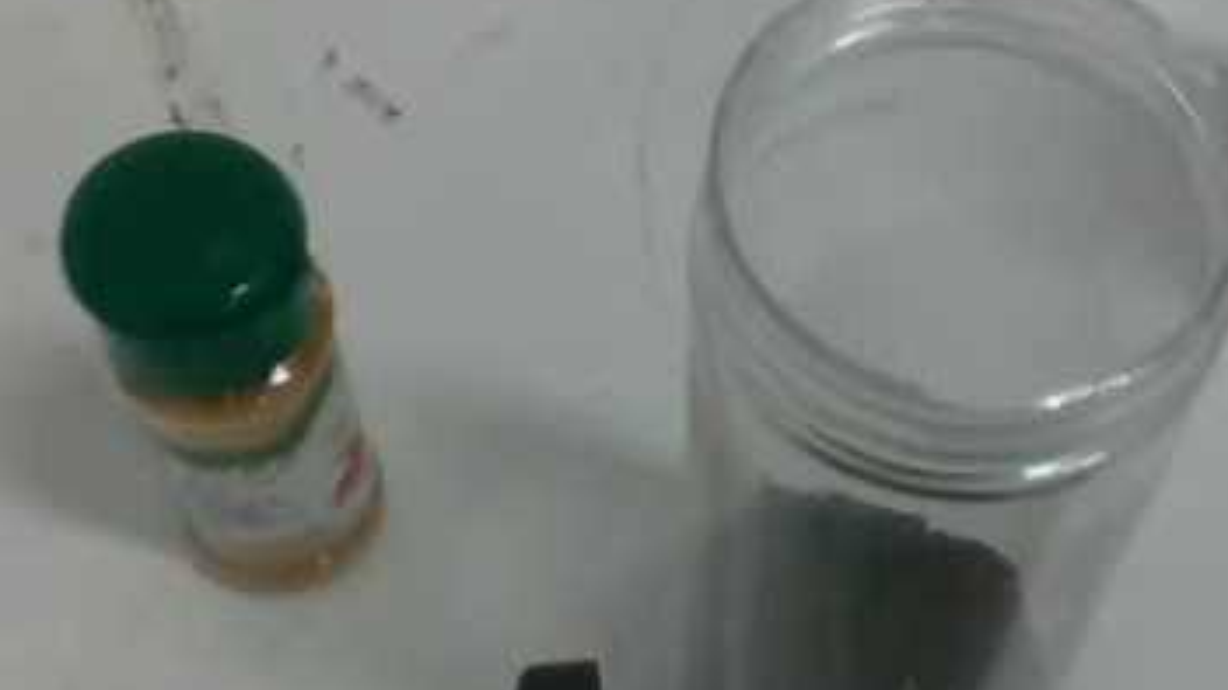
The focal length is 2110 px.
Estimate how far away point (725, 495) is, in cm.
27.2
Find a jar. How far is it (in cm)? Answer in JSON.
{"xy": [970, 215], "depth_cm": 23.7}
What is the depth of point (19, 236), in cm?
43.6
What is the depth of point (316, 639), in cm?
39.8
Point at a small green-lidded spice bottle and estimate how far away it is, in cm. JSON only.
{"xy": [190, 267], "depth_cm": 31.8}
